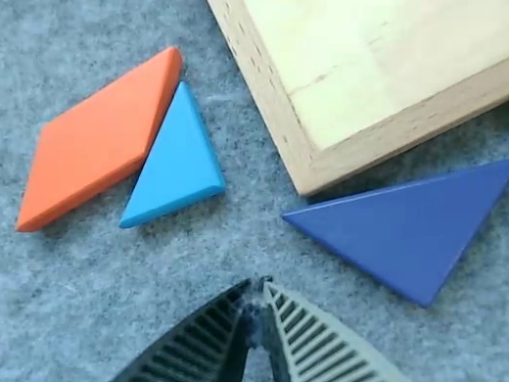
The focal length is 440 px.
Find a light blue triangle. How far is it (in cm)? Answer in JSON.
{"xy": [174, 161], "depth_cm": 13.2}
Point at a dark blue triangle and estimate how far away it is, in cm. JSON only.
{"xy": [407, 229], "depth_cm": 11.9}
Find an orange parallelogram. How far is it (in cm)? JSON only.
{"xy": [99, 136], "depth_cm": 13.6}
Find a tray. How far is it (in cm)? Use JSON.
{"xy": [378, 69], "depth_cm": 12.9}
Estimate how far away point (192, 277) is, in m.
0.138
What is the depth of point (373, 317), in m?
0.129
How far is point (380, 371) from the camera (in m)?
0.086
